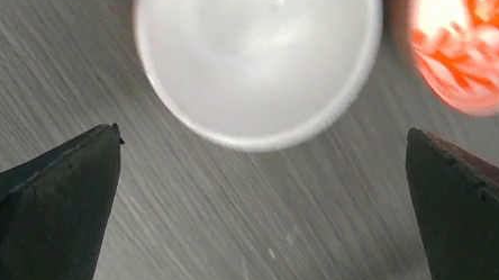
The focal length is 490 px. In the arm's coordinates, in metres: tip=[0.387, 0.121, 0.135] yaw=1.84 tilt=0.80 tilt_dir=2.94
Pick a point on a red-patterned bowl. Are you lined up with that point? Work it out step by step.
Red-patterned bowl: pixel (482, 9)
Spot straight below the gripper: (189, 92)
Gap right in the image ≈ 0.203 m
Gap up in the image ≈ 0.032 m
Image right, in the arm's axes = (cos(yaw), sin(yaw)) = (cos(1.84), sin(1.84)) = (-0.266, 0.964)
Image up, in the arm's axes = (-sin(yaw), cos(yaw)) = (-0.964, -0.266)
Move = gap right * image right + gap up * image up = 0.203 * (-0.266, 0.964) + 0.032 * (-0.964, -0.266) = (-0.085, 0.187) m
Target = tip + move = (0.387, 0.121) + (-0.085, 0.187) = (0.302, 0.308) m
Distance to move = sqrt((-0.085)^2 + 0.187^2) = 0.205 m
Lined up (within 0.02 m)? 0.205 >= 0.02, so no
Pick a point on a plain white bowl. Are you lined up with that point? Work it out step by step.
Plain white bowl: pixel (257, 12)
Spot straight below the gripper: (189, 92)
Gap right in the image ≈ 0.049 m
Gap up in the image ≈ 0.033 m
Image right, in the arm's axes = (cos(yaw), sin(yaw)) = (cos(1.84), sin(1.84)) = (-0.266, 0.964)
Image up, in the arm's axes = (-sin(yaw), cos(yaw)) = (-0.964, -0.266)
Move = gap right * image right + gap up * image up = 0.049 * (-0.266, 0.964) + 0.033 * (-0.964, -0.266) = (-0.045, 0.038) m
Target = tip + move = (0.387, 0.121) + (-0.045, 0.038) = (0.342, 0.159) m
Distance to move = sqrt((-0.045)^2 + 0.038^2) = 0.059 m
Lined up (within 0.02 m)? 0.059 >= 0.02, so no
